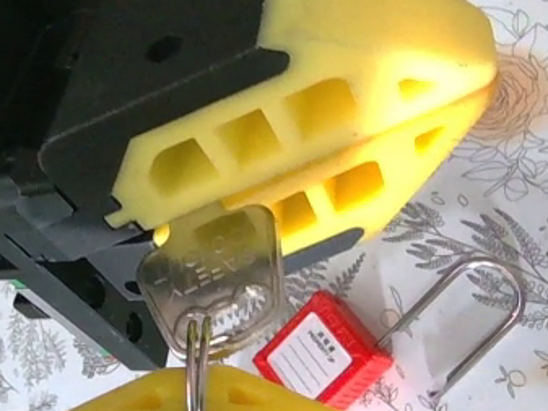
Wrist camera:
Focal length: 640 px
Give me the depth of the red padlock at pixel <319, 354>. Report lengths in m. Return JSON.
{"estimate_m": 0.271}
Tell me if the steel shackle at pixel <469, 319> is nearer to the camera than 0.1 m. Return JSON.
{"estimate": false}
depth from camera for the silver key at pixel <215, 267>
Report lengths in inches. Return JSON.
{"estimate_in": 3.8}
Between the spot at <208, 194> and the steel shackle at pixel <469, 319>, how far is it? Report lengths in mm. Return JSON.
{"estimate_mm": 191}
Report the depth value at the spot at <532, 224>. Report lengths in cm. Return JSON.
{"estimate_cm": 26.0}
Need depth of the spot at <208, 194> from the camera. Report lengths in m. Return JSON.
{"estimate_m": 0.100}
